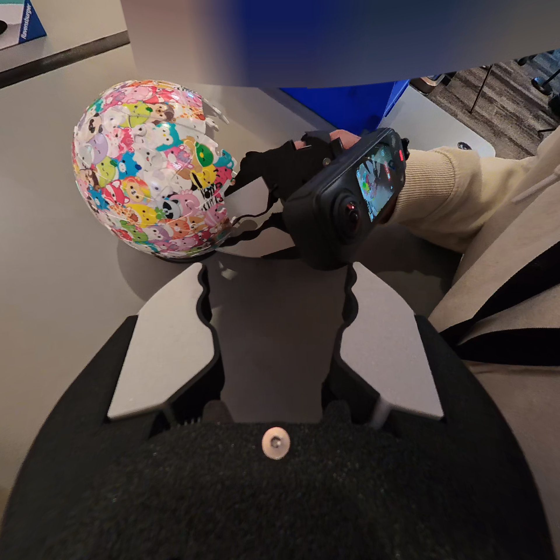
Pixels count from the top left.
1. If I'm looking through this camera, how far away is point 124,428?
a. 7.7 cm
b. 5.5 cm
b
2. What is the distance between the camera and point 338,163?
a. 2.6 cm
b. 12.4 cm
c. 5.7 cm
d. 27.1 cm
b
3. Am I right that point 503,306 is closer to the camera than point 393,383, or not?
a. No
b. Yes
a
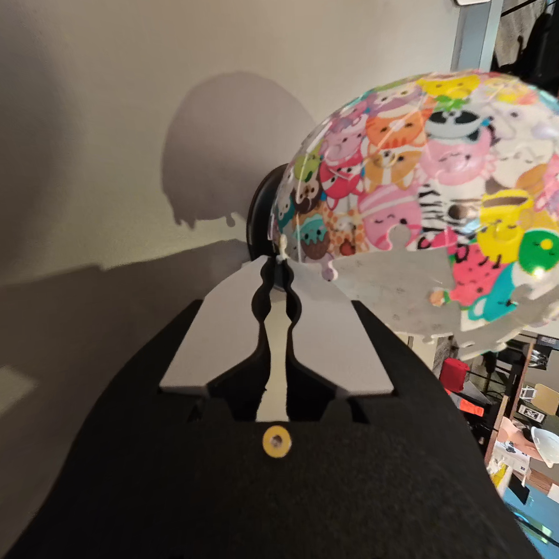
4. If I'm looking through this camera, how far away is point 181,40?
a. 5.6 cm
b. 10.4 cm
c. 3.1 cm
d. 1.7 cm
b
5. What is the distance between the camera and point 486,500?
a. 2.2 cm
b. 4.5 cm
b
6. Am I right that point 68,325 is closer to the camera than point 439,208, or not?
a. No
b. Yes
a
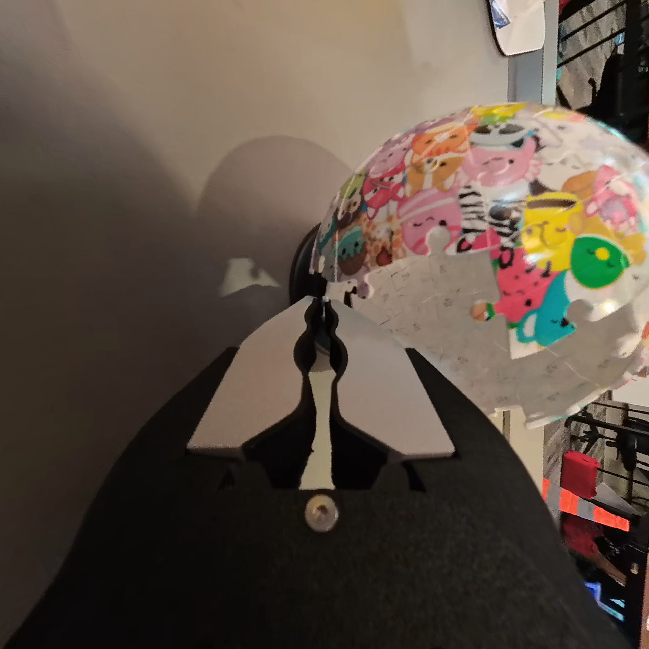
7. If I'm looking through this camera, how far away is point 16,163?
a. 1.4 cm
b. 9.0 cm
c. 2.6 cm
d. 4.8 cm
b
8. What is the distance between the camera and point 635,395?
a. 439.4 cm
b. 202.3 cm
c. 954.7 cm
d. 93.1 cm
a
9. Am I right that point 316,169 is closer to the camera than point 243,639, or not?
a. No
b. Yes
a
